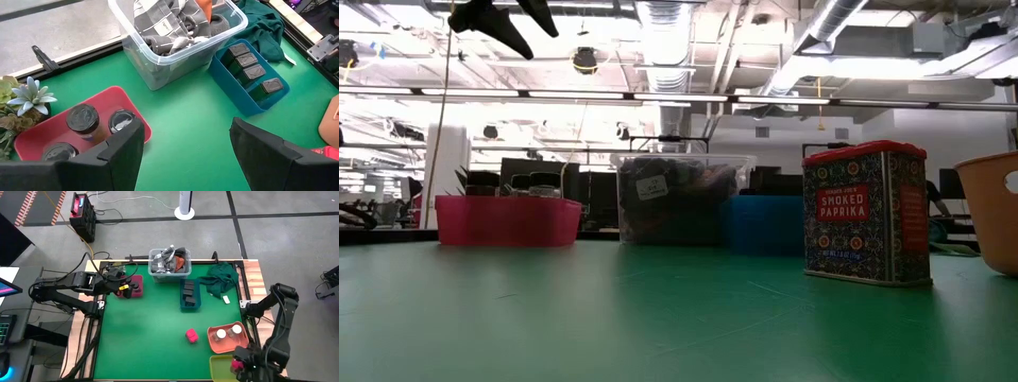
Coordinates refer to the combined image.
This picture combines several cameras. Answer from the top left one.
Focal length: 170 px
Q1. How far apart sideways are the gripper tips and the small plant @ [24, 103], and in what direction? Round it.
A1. Looks like 24 cm left.

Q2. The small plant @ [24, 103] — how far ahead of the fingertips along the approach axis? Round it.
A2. 14 cm ahead.

